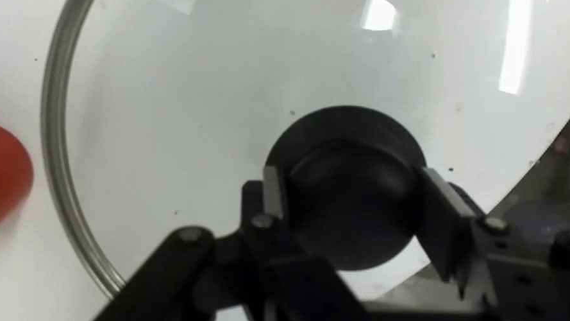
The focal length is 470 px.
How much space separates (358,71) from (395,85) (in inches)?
1.22

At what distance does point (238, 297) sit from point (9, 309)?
1.258 feet

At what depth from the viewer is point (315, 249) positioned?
159 millimetres

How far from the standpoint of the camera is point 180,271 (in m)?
0.104

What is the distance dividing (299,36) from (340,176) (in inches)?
8.31

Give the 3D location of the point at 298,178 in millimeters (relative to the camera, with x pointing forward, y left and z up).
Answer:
(154, -4, -6)

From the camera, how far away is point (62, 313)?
0.412m

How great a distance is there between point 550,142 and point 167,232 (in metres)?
0.313

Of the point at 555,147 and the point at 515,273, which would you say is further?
the point at 555,147

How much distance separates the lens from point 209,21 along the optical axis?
0.329m

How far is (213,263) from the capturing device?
11.4cm

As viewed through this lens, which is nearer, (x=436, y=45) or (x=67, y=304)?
(x=436, y=45)

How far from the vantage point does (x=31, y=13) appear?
32.6 centimetres

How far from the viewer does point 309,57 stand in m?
0.345

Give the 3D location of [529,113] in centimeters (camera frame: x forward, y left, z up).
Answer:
(37.2, -18.8, 3.7)

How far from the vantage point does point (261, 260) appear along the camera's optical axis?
10.9 centimetres

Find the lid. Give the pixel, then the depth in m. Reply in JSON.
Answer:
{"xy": [234, 72], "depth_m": 0.343}

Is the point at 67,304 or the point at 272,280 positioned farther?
the point at 67,304
